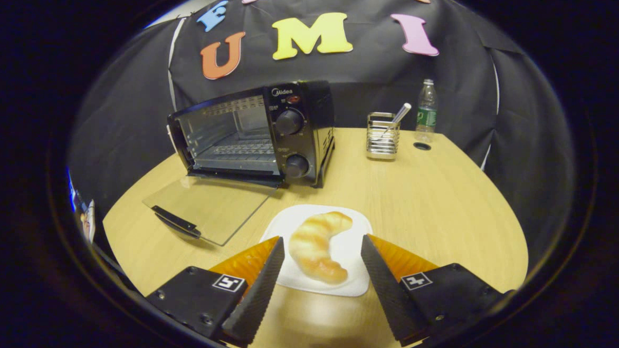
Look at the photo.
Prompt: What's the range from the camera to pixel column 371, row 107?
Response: 617 mm.

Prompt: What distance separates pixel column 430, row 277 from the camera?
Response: 57 mm.

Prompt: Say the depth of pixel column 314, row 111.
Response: 234 mm.

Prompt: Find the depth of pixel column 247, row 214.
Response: 260 mm.

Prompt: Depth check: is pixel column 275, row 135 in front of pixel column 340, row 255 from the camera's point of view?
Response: Nope.

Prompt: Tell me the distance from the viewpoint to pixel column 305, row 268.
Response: 144 mm.

